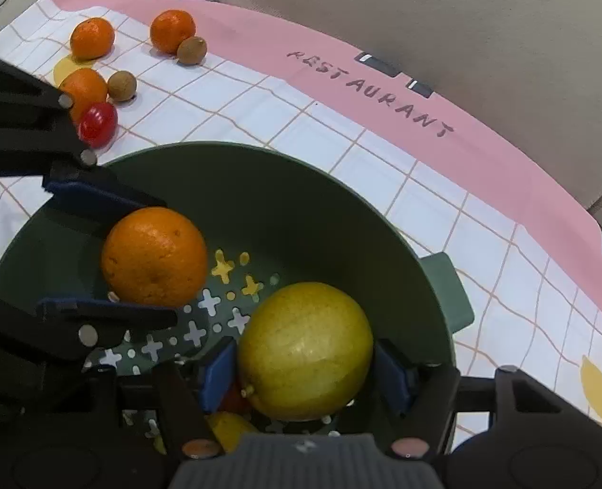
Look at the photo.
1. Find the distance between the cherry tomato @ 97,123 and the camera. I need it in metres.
Maybe 0.215m.
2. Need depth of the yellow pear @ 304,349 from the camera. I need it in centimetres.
Depth: 12.1cm.
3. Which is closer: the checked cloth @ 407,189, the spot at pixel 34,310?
Should be the spot at pixel 34,310.
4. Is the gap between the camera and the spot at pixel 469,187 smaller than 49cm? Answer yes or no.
yes
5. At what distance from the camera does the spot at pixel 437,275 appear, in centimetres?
Approximately 13.7cm.
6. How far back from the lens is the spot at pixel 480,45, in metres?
I'd say 0.282m.
